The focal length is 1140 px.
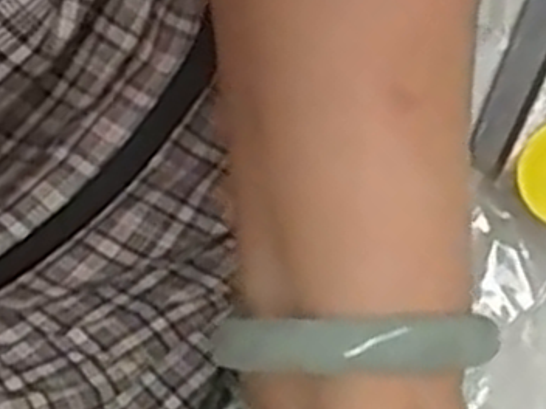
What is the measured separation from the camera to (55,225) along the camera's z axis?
1.267ft

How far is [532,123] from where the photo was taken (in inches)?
12.23

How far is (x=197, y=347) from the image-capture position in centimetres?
43.2

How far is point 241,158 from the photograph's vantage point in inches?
10.78

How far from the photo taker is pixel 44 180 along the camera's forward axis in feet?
1.257

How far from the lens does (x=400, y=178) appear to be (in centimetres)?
25.7

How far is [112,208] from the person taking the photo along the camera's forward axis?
15.56 inches

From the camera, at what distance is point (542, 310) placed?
0.334m

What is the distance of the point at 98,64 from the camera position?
1.162 ft
